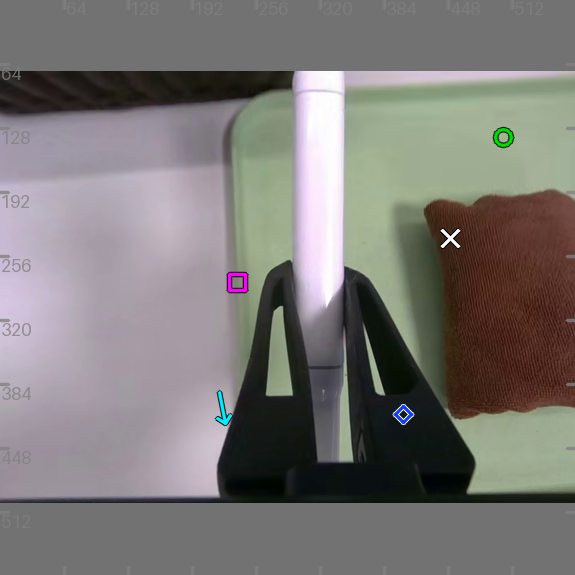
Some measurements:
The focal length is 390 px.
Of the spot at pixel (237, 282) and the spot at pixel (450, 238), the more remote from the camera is the spot at pixel (237, 282).
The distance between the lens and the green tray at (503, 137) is 0.262 m.
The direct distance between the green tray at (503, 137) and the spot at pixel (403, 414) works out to 0.263 m.
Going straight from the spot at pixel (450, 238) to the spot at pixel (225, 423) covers 0.165 m.
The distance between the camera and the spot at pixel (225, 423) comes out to 0.226 m.
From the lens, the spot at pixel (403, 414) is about 0.068 m away.
